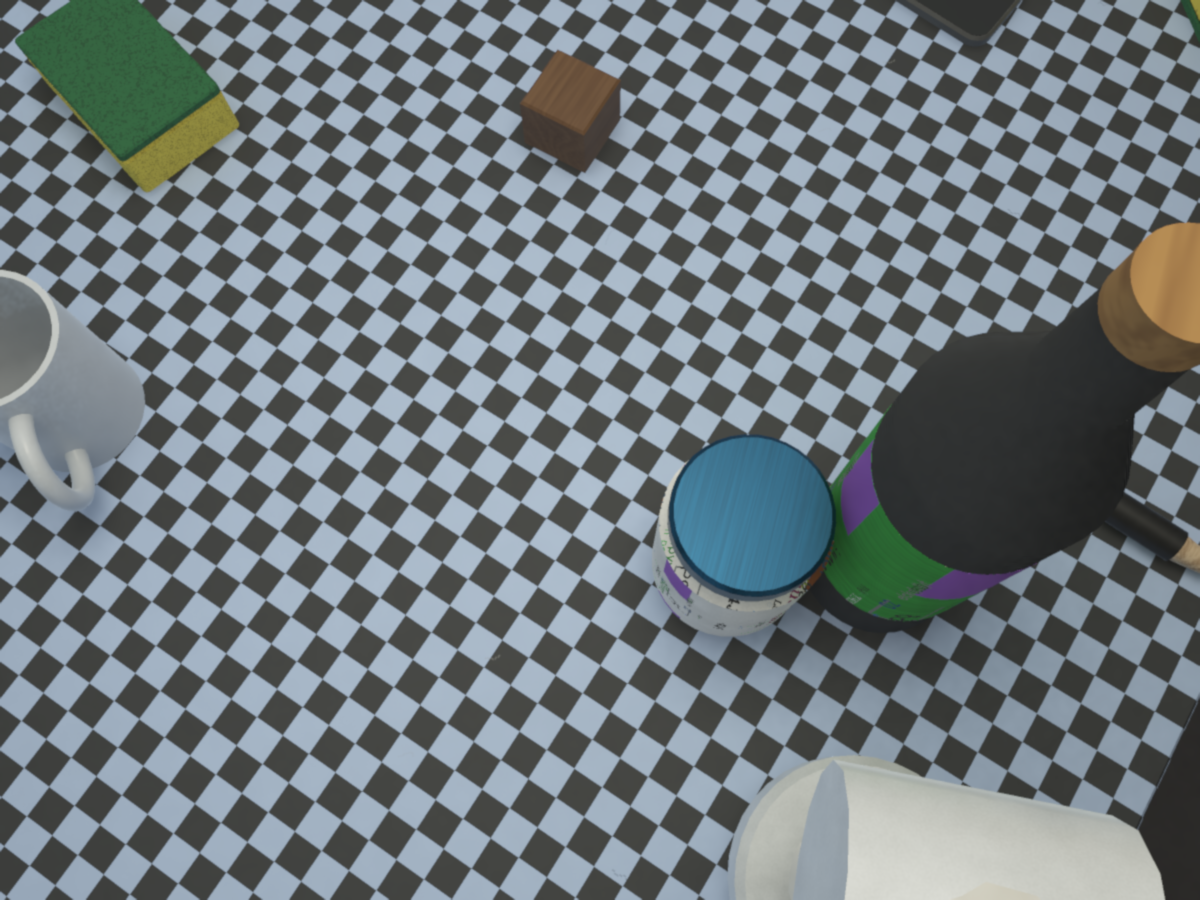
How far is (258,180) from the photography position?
1.950 ft

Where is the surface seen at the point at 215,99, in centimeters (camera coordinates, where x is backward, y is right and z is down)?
(-57.5, -20.4, -18.6)

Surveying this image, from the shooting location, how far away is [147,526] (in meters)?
0.537

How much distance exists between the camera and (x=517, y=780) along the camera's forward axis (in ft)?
1.641

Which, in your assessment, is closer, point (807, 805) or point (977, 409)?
point (977, 409)

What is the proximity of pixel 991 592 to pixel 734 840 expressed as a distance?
0.566ft

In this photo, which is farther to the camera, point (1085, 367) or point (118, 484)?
point (118, 484)

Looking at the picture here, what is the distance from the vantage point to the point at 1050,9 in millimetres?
625

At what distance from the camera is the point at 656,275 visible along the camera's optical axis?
22.68 inches

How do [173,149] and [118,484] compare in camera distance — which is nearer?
[118,484]

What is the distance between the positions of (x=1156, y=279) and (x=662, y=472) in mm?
319

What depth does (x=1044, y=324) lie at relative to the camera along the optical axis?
1.859 feet

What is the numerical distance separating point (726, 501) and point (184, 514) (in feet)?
0.914

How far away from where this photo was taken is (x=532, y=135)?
1.926 feet

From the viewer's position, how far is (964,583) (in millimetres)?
393

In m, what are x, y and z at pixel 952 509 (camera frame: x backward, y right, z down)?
(-0.339, 0.111, 0.019)

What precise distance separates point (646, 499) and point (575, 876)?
7.04 inches
